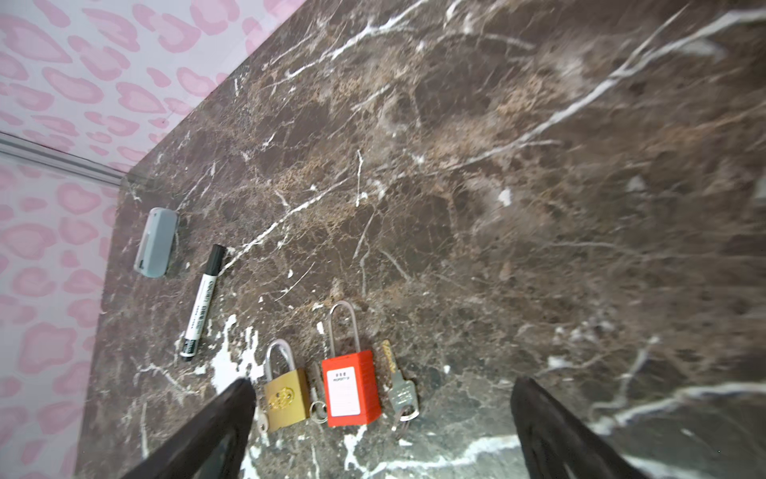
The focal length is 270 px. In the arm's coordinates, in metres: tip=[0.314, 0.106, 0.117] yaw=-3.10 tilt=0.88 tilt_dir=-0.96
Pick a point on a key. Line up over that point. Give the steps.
Key: pixel (401, 389)
Going straight down, the gripper lands at: (463, 352)
Error right in the picture: about -0.049 m
Error up in the picture: about -0.027 m
Picture right, in the arm's axes = (cos(yaw), sin(yaw)) = (cos(-3.10), sin(-3.10)) = (-0.999, -0.042)
Picture up, in the arm's axes = (-sin(yaw), cos(yaw)) = (0.042, -0.999)
Move = error right * picture right + error up * picture up = -0.049 * (-0.999, -0.042) + (-0.027) * (0.042, -0.999) = (0.048, 0.029) m
New position = tip + move = (0.314, 0.106) + (0.048, 0.029) = (0.362, 0.135) m
Distance to move = sqrt(0.048^2 + 0.029^2) = 0.056 m
Already lined up (within 0.02 m)? 0.056 >= 0.02, so no
